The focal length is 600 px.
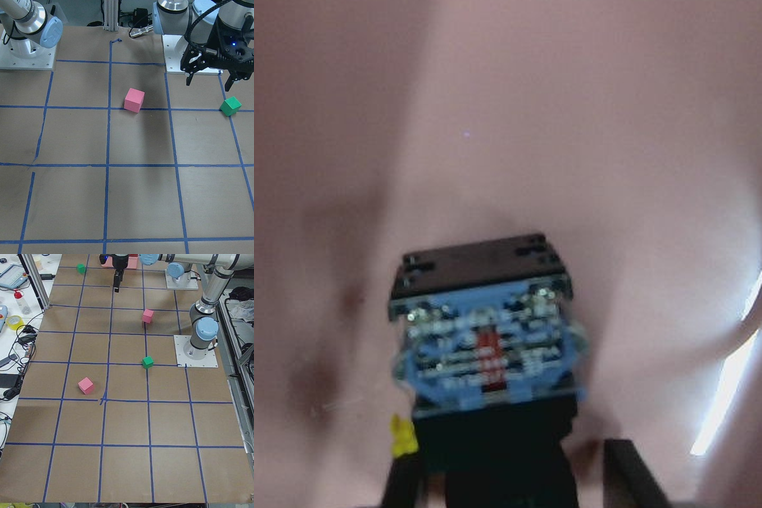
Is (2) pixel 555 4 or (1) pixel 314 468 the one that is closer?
(2) pixel 555 4

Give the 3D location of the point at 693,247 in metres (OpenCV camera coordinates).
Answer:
(0.042, -0.002, 0.139)

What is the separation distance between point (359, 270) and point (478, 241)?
0.090 feet

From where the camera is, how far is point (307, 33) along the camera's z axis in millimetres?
116

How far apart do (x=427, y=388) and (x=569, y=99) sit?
0.215ft

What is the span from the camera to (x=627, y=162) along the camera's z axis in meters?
0.131

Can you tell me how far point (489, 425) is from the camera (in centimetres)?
11.2

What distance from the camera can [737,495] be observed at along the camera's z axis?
164mm

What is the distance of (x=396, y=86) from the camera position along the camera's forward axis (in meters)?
0.121

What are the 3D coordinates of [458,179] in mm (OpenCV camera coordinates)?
(-11, -16, 128)

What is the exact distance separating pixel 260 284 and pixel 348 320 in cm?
2.1

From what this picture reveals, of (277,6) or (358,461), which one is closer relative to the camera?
(277,6)

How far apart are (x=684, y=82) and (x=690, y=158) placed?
0.053 ft

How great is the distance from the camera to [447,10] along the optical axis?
0.118 m

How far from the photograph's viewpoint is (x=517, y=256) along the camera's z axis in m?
0.119

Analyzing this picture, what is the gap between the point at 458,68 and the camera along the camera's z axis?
0.121 metres

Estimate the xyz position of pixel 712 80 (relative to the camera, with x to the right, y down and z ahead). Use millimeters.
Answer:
(43, -36, 128)

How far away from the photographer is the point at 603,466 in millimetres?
156

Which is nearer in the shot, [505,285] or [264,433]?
[505,285]

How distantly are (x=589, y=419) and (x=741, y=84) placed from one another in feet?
0.280
